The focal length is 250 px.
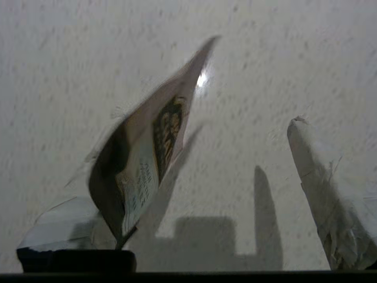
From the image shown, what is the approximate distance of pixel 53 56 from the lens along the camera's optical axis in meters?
0.208

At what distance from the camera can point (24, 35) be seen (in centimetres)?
21.0

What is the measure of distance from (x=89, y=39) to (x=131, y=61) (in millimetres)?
39

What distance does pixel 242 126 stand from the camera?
201mm

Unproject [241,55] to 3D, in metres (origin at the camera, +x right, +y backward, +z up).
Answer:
(0.043, -0.204, 0.069)

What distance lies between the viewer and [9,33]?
0.210m

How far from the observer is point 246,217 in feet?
0.645

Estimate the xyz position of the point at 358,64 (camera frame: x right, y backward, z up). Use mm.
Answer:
(136, -202, 62)

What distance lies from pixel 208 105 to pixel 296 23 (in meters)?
0.099

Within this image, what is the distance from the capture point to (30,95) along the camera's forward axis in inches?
8.13

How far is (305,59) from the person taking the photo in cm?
20.3

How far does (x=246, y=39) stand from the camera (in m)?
0.205

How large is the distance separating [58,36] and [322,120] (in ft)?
0.732

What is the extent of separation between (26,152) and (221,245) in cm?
17.1

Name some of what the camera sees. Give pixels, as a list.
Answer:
- pale-pink sachet [151,145]
